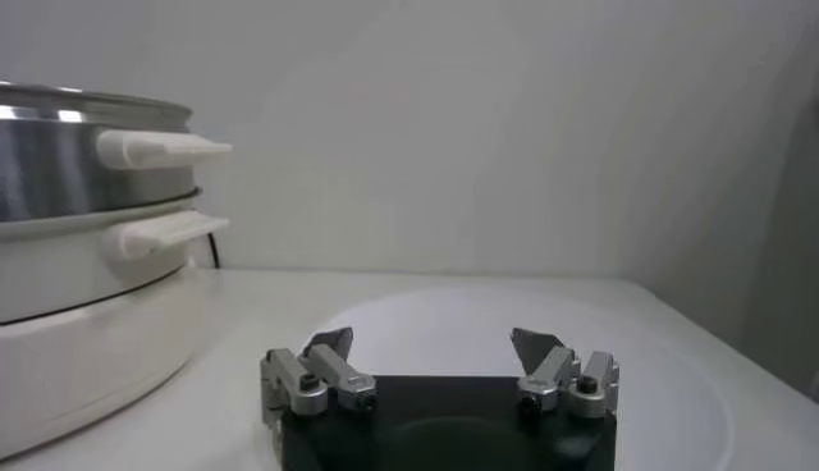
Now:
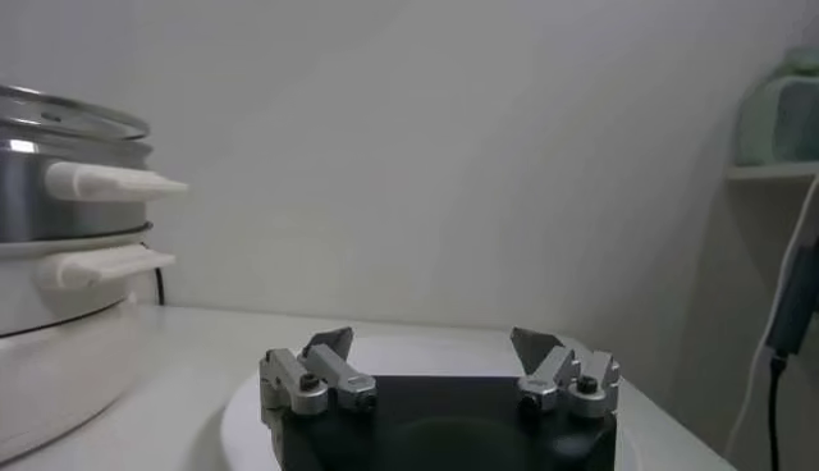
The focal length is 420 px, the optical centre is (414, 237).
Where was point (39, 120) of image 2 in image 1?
[79, 89]
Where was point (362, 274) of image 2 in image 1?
[409, 227]
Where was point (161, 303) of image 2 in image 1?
[217, 267]
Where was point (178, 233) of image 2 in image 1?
[225, 196]
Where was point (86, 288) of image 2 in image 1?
[148, 256]
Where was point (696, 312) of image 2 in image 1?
[771, 252]
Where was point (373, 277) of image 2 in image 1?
[420, 230]
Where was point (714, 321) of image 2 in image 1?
[792, 260]
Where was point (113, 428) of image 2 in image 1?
[189, 386]
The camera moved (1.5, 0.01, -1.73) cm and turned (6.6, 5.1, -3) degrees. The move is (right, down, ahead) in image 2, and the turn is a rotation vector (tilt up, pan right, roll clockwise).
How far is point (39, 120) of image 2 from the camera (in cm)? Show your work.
Match in image 1: (79, 89)
Lens distortion: small
Corrected for the turn = (79, 89) rotated by (-6.6, -5.1, 3) degrees = (35, 114)
Parallax in y = 114 − 120 = -6 px, too small to triangulate
Depth by eye ≈ 26.1 cm
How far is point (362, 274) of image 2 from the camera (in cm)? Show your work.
Match in image 1: (409, 227)
Lens distortion: small
Corrected for the turn = (409, 227) rotated by (-6.6, -5.1, 3) degrees = (371, 274)
Parallax in x = 371 − 362 = 9 px, too small to triangulate
Depth by eye ≈ 64.0 cm
